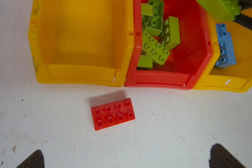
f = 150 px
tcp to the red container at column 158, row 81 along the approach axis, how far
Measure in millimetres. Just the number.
140
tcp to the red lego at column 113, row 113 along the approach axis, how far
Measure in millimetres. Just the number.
113
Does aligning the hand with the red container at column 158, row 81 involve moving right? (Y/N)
Y.
